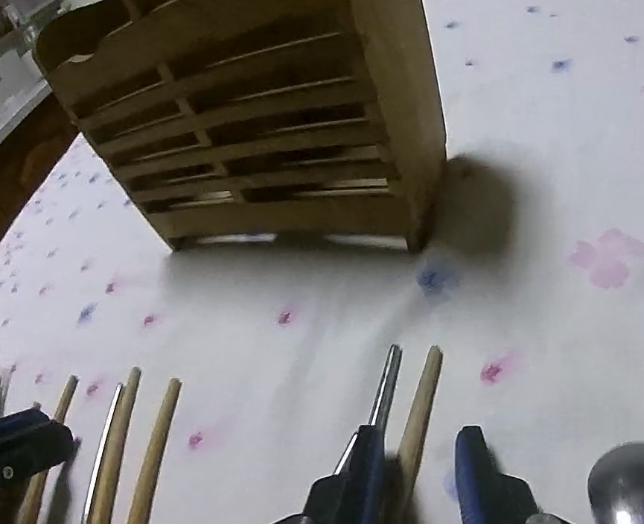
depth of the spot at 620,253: 13.7 cm
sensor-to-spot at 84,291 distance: 25.0 cm
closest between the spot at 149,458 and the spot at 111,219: the spot at 149,458
